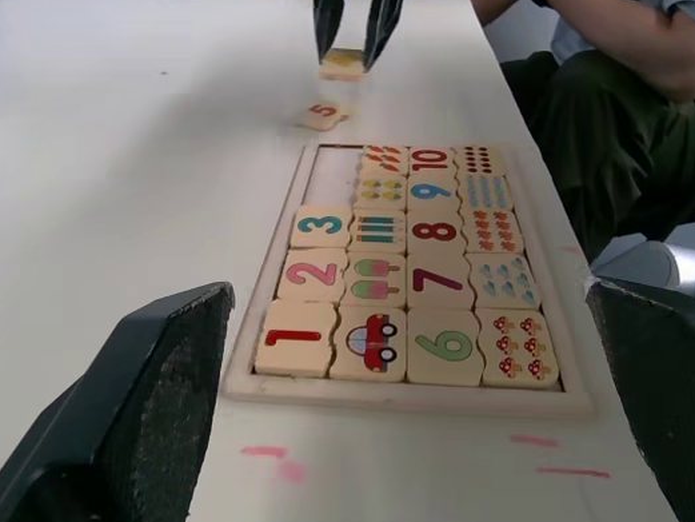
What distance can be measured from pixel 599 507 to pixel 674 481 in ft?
0.312

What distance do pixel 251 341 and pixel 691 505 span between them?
16.0 centimetres

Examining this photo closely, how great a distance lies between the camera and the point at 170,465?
0.072 meters

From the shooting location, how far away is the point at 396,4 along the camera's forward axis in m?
0.366

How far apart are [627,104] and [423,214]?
2.139ft

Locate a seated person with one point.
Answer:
[627,18]

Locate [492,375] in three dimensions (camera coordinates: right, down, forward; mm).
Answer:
(53, 42, 190)

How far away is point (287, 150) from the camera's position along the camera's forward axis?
1.111ft

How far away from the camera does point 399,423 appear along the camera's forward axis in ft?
0.587

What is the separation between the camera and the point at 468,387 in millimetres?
188

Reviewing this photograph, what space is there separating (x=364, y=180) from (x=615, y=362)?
0.218 m

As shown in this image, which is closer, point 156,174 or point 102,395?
point 102,395

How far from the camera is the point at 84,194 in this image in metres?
0.297

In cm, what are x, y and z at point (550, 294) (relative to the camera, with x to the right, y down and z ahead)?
(8.8, 1.5, 22.6)

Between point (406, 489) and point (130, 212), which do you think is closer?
point (406, 489)

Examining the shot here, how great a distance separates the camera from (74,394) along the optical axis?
0.207 ft

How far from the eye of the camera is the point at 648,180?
0.825m

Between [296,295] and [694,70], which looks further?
[694,70]
